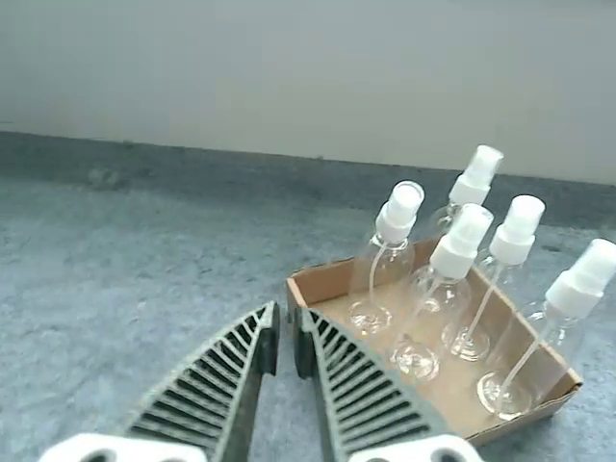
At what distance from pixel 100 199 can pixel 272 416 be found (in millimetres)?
293

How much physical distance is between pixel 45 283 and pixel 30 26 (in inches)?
11.26

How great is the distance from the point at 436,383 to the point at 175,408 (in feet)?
0.878

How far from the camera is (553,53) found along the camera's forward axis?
1.429ft

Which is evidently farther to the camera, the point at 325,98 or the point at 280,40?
the point at 325,98

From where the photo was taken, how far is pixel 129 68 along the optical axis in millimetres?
483

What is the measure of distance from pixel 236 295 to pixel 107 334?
0.101 meters

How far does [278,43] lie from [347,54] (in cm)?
7.3

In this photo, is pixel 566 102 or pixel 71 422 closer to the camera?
pixel 71 422

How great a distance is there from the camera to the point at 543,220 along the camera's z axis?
46.3cm

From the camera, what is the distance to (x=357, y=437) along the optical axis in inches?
3.18

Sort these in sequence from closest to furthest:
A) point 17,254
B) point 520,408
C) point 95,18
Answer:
point 520,408 < point 17,254 < point 95,18

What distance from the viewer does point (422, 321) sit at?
1.168 ft

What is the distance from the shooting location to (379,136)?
518 millimetres

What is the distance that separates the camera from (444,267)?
0.821ft

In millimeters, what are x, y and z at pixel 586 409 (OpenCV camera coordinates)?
(191, 128, 311)

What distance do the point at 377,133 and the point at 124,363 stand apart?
14.14 inches

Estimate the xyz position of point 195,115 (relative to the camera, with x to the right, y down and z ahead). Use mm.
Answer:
(-146, -137, 517)

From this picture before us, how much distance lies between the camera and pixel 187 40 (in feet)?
1.498

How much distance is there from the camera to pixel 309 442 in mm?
283

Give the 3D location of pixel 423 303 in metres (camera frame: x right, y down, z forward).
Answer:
(0.068, 0.047, 0.283)

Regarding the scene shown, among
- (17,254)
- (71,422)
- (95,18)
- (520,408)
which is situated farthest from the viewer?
(95,18)

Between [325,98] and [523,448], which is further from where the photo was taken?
[325,98]
